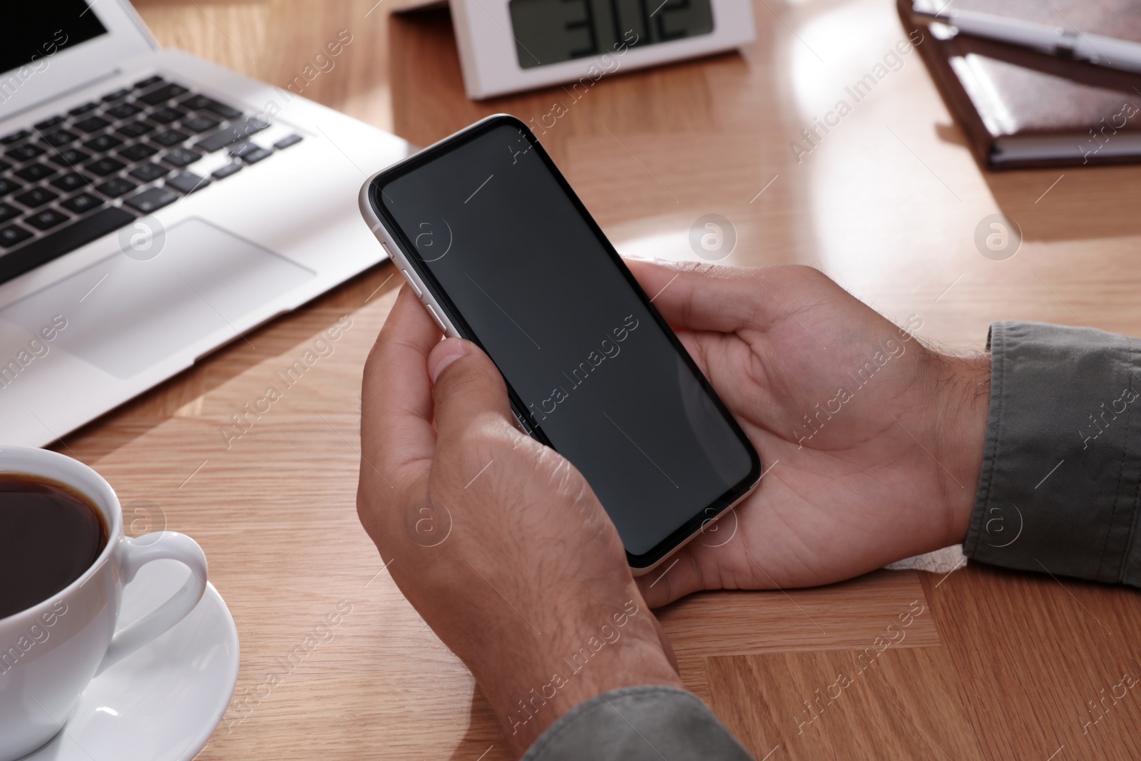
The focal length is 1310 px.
Give an estimate of the overall length of the smartphone @ <563, 330>. I need it in centimetres. No need to be exact. Return JSON.
=> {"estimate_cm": 14}
The white phone frame @ <453, 333> width? I need it in centimetres. No need to be exact. Return JSON.
=> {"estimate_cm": 7}
How long is the white phone frame @ <453, 333>? I need it in centimetres. No need to be exact. Return JSON.
=> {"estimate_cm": 14}
dist the smartphone @ <563, 330> to the white phone frame @ <453, 333>? I need it in centimetres. No need to be exact. Return JSON.
=> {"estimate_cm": 3}
Along the viewing direction, how far away is the smartphone @ <563, 330>? I need it in centimetres. No need to be exact. Return JSON.
=> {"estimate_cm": 39}
